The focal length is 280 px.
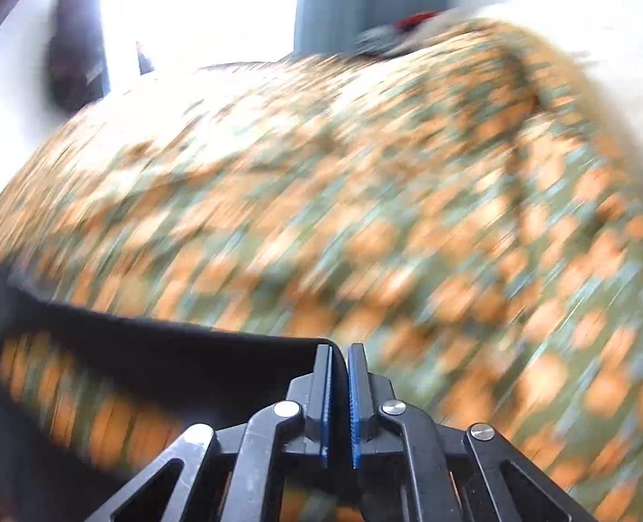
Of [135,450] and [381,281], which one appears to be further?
[381,281]

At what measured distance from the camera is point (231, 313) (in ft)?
0.88

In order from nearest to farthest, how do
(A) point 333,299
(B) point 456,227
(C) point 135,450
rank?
(C) point 135,450, (A) point 333,299, (B) point 456,227

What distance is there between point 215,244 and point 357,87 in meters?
0.67

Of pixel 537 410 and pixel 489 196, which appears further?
pixel 489 196

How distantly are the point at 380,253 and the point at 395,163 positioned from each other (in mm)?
205

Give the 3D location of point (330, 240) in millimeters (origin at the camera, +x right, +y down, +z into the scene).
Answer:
(11, -24, 329)

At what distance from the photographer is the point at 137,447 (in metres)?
0.16

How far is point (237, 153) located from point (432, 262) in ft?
1.24

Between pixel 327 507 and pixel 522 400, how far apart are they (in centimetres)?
19.2

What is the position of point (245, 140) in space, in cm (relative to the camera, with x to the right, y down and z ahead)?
(-15.0, -23.8, 50.9)

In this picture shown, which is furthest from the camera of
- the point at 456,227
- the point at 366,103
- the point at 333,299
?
the point at 366,103

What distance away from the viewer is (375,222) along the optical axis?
348 millimetres

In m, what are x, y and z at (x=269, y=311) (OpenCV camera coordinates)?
(-0.051, 0.049, 0.272)

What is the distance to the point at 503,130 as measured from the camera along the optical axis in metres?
0.44

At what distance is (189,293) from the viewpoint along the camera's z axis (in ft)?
0.92

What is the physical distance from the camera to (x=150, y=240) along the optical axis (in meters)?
0.33

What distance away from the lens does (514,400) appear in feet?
0.62

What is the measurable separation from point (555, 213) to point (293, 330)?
0.35m

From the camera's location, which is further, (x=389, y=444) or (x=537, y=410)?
(x=537, y=410)

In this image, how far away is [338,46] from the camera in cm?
156.4

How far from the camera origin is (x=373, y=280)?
28.8cm

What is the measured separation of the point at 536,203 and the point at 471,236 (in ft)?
0.43
